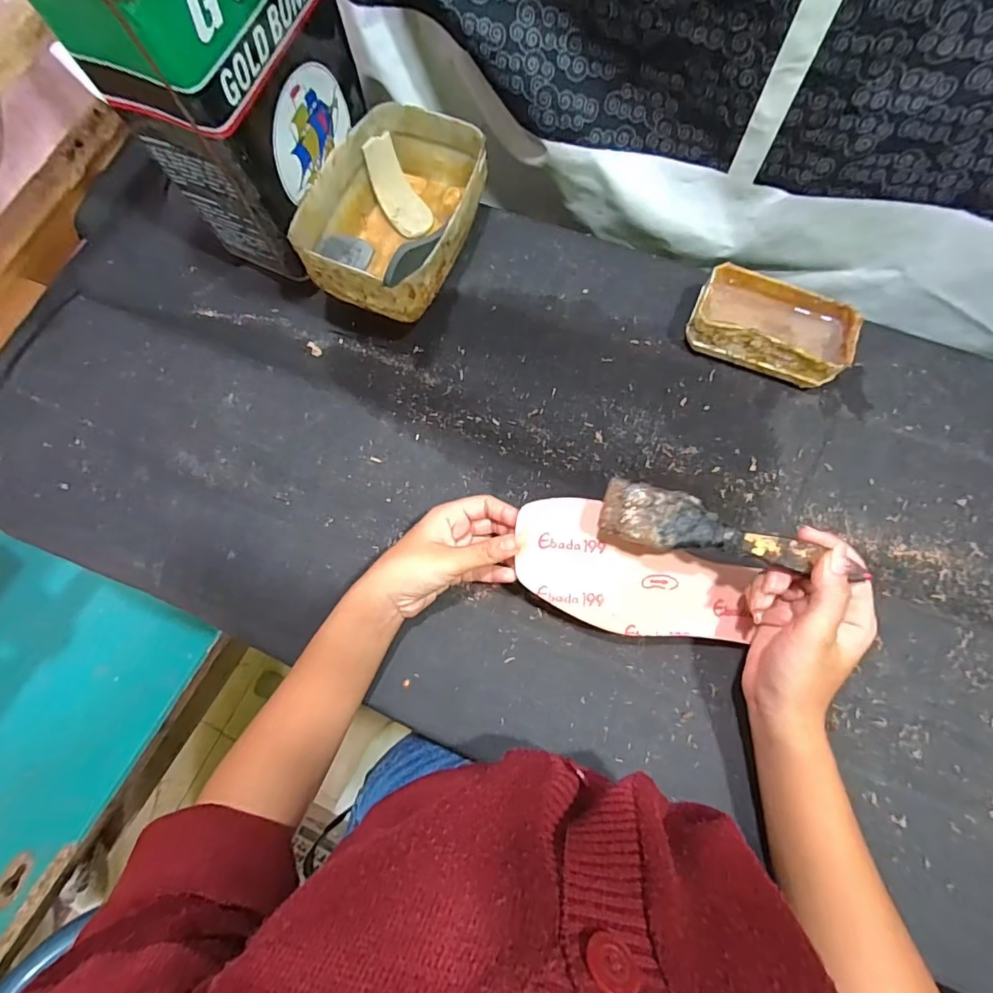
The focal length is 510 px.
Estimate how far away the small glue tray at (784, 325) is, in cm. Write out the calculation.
Endpoints: (695, 302), (855, 357)
Actual span: about 14.3 cm
Apparent span = sqrt((855 - 695)^2 + (357 - 302)^2) = 169 px
Distance = focal length * actual span / apparent span = 510 * 14.3 / 169 = 43.2 cm
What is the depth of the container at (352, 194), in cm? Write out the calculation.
Endpoints: (436, 112), (342, 301)
Actual span: about 18.8 cm
Apparent span = sqrt((436 - 342)^2 + (301 - 112)^2) = 211 px
Distance = focal length * actual span / apparent span = 510 * 18.8 / 211 = 45.4 cm
